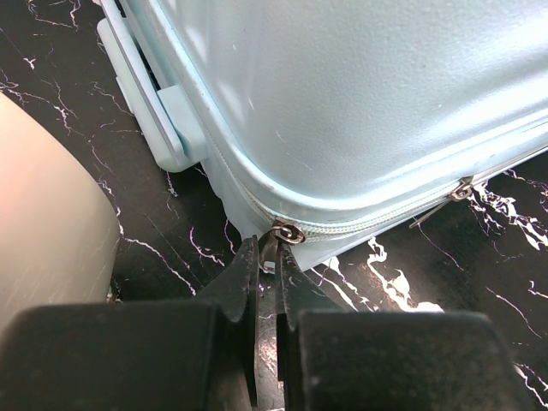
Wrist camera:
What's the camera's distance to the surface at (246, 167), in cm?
12.9 cm.

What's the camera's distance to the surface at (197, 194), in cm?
27.7 cm.

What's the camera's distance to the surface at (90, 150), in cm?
28.1 cm.

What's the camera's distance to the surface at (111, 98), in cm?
30.4 cm.

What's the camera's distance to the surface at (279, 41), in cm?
8.9 cm.

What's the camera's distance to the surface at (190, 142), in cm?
20.6 cm.

